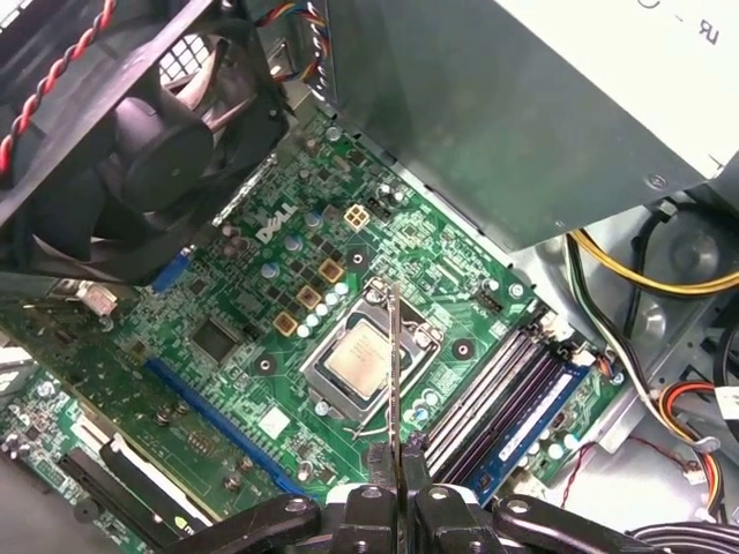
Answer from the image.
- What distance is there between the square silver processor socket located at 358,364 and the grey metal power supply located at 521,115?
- 0.145 m.
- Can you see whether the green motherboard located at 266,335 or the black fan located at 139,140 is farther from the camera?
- The green motherboard.
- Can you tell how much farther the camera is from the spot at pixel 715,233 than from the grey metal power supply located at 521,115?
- 0.122 m.
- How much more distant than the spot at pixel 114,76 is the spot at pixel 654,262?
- 0.161 m.
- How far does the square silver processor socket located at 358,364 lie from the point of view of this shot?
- 0.240 m.
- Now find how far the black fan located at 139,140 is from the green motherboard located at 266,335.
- 0.134 m.
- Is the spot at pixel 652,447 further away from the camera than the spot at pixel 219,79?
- Yes.
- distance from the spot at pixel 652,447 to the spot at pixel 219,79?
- 0.287 m.
